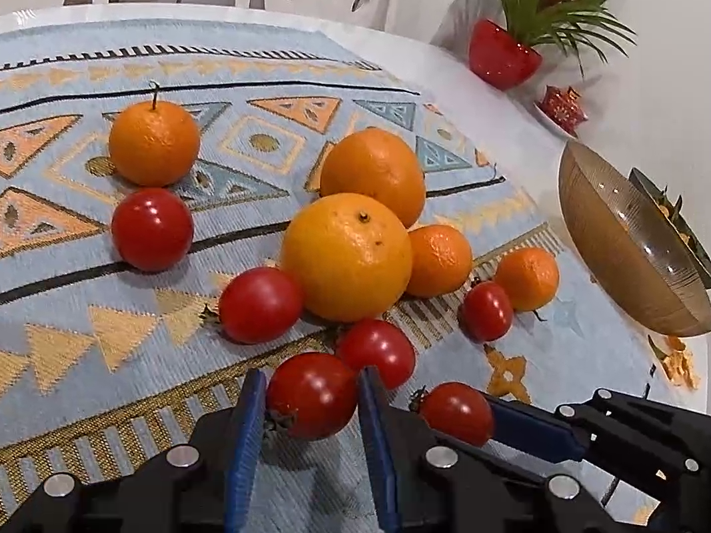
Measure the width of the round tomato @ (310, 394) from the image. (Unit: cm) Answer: That'd be about 3 cm.
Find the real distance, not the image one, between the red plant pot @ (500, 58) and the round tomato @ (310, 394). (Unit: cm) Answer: That's roughly 79 cm.
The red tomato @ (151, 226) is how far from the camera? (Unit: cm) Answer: I'd say 15 cm.
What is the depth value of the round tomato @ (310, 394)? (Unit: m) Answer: Approximately 0.12 m.
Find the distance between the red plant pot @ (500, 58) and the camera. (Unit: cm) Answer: The depth is 65 cm.
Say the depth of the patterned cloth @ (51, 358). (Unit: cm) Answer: I'd estimate 12 cm.
